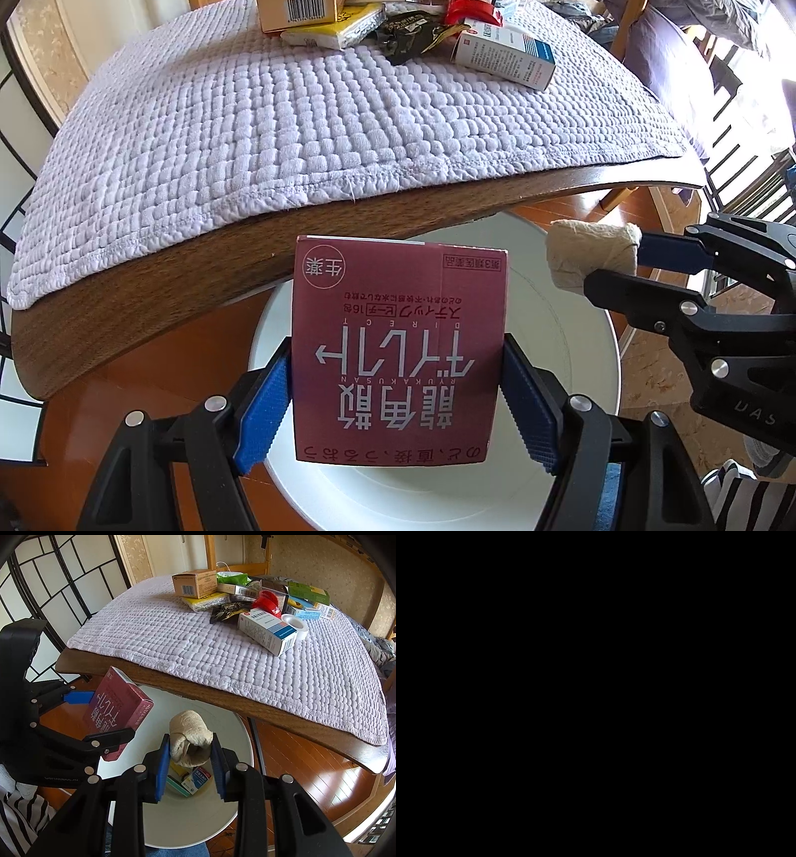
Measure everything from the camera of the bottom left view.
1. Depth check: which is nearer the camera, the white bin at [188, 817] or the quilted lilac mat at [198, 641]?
The quilted lilac mat.
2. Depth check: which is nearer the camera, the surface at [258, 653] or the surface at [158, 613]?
The surface at [258, 653].
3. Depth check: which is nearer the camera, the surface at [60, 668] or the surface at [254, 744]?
The surface at [60, 668].
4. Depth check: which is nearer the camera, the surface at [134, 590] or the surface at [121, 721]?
The surface at [121, 721].
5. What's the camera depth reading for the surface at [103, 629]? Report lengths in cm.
24.9 centimetres.
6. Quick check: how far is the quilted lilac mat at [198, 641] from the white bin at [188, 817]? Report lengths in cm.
30.2 centimetres.
